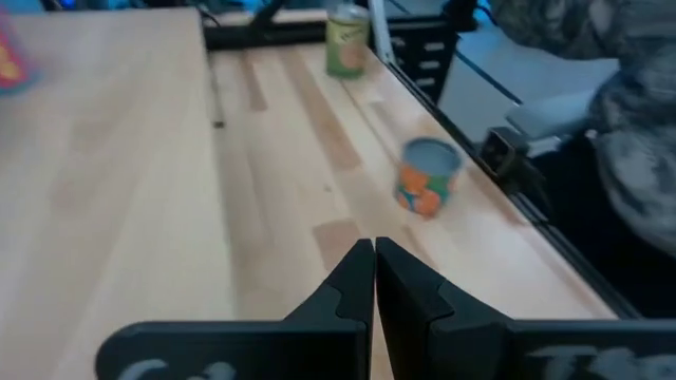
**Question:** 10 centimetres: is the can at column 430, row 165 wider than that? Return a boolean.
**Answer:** False

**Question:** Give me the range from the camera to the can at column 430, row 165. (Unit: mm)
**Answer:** 345 millimetres.

